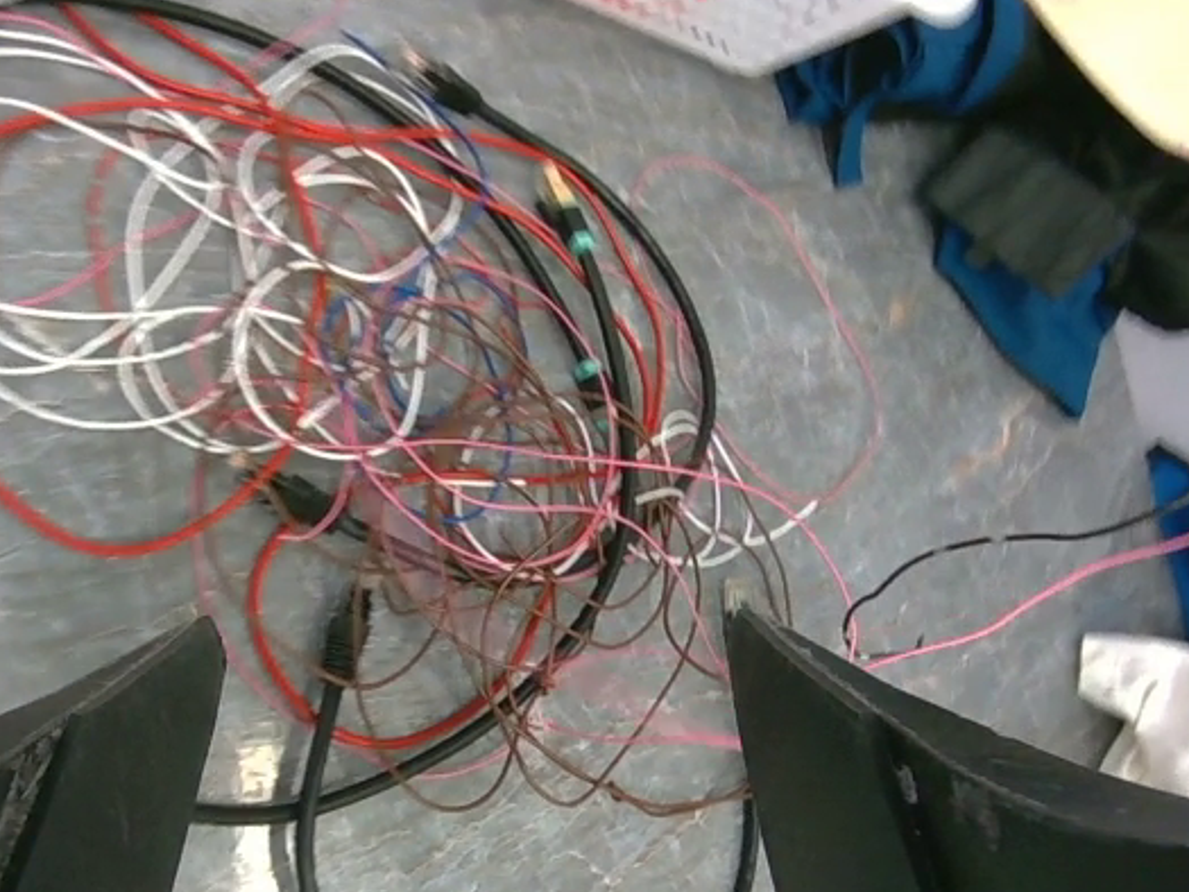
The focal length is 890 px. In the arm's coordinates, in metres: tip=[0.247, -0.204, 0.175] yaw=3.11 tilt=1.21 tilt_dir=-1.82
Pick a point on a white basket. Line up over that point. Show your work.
White basket: at (746, 28)
Spot straight below the gripper: (229, 704)
Error right in the picture ≈ 0.205 m
Error up in the picture ≈ 0.322 m
Picture right, in the arm's axes = (cos(yaw), sin(yaw)) = (cos(3.11), sin(3.11)) = (-1.000, 0.032)
Picture up, in the arm's axes = (-sin(yaw), cos(yaw)) = (-0.032, -1.000)
Move = error right × picture right + error up × picture up = 0.205 × (-1.000, 0.032) + 0.322 × (-0.032, -1.000) = (-0.215, -0.315) m
Target = tip + move = (0.247, -0.204) + (-0.215, -0.315) = (0.032, -0.519) m
Distance to move = √((-0.215)² + (-0.315)²) = 0.381 m
Lined up before the move (within 0.02 m)? 0.381 ≥ 0.02, so no
